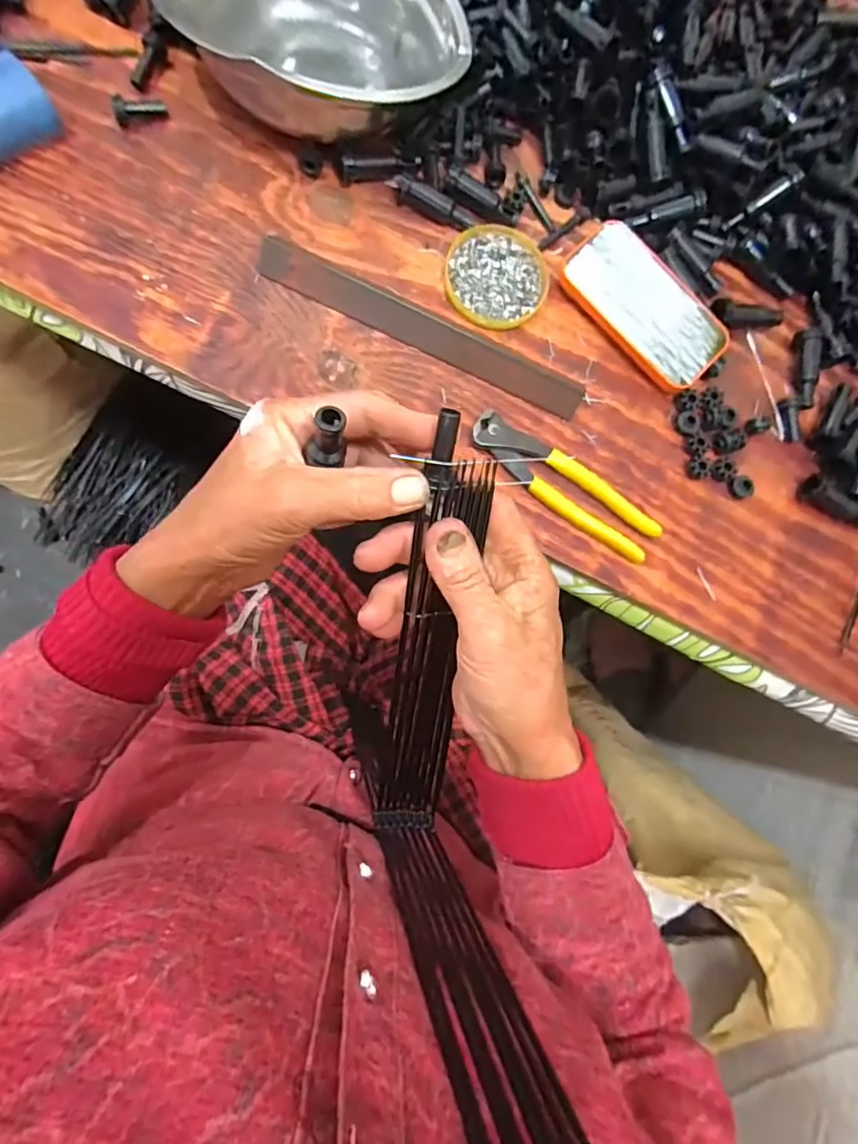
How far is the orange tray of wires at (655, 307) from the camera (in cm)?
46.2
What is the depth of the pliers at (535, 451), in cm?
43.6
